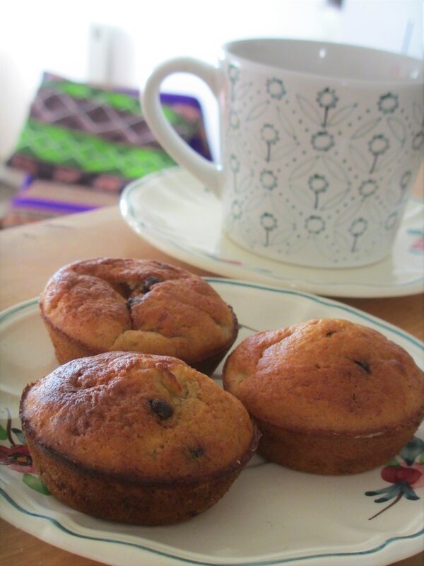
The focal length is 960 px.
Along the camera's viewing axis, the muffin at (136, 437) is 27 centimetres out.
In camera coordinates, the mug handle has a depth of 41 centimetres.
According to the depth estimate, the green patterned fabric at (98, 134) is 75 centimetres from the camera.
